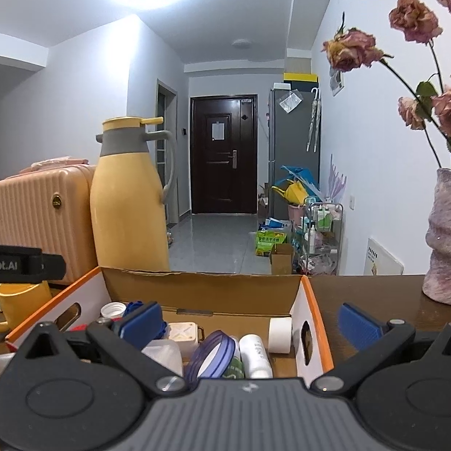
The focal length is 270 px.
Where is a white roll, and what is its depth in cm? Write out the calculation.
Pixel: (279, 327)
Endpoints: (279, 353), (280, 317)
Size in pixels = √((280 - 279)² + (353 - 317)²) = 36 px
Physical size ≈ 4.2 cm
Distance = focal length × physical size / size in pixels = 270 × 4.2 / 36 = 31.5 cm
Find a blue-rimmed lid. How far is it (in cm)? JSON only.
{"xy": [213, 356], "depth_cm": 24.7}
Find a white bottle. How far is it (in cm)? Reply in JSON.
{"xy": [255, 359], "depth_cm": 27.0}
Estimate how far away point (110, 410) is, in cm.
4.2
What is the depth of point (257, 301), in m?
0.393
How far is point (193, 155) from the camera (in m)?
4.541
